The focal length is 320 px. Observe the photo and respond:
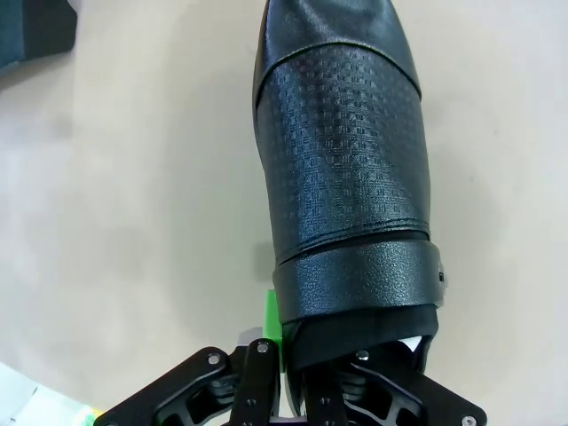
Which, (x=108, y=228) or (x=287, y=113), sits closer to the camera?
(x=287, y=113)

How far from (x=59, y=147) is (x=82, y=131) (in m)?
0.034

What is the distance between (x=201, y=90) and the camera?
20.9 centimetres

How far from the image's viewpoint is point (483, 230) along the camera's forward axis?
204mm

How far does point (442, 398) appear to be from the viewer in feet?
0.239

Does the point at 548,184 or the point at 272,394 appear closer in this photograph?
the point at 272,394

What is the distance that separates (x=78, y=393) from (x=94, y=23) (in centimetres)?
42.5

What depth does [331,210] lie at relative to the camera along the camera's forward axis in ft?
0.324

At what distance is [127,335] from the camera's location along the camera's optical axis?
0.886 ft

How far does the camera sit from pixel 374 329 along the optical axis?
0.090 metres

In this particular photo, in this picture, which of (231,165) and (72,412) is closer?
(231,165)

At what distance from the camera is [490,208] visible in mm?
200

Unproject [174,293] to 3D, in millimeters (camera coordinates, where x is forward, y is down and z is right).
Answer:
(250, 61, -90)

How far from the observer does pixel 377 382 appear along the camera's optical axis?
0.086 meters

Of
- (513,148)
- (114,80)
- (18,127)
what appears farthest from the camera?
(18,127)

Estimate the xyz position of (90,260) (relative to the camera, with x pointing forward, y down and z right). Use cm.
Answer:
(25.6, 3.7, -17.8)

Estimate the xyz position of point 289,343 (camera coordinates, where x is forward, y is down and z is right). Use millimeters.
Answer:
(103, 42, 2)

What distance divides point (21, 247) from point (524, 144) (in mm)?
484

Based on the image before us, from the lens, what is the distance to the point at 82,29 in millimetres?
207

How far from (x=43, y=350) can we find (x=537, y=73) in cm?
59.2

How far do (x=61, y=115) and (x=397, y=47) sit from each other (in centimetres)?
27.2

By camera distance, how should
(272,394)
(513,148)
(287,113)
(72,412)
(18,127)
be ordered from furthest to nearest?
1. (72,412)
2. (18,127)
3. (513,148)
4. (287,113)
5. (272,394)

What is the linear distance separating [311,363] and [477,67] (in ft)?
0.710
